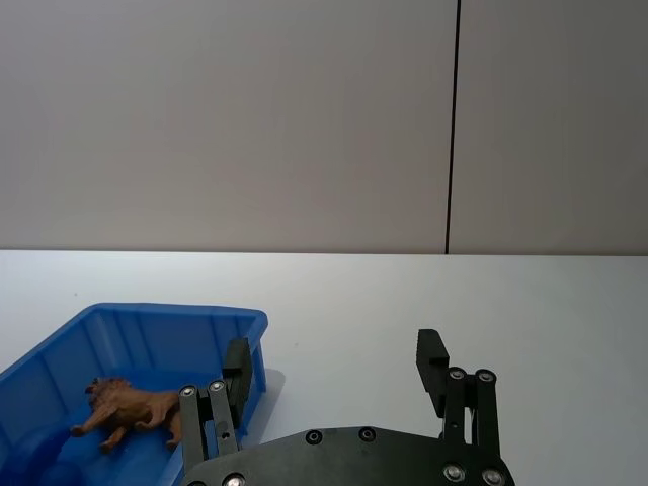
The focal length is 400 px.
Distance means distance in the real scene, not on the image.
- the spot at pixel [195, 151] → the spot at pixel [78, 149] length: 8 in
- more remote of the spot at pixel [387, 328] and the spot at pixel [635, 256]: the spot at pixel [635, 256]
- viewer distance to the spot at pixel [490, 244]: 23 in
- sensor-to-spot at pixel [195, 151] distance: 23 in
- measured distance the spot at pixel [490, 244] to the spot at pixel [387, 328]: 10 in
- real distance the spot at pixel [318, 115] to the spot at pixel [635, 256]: 18 in
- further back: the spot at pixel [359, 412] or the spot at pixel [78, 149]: the spot at pixel [78, 149]
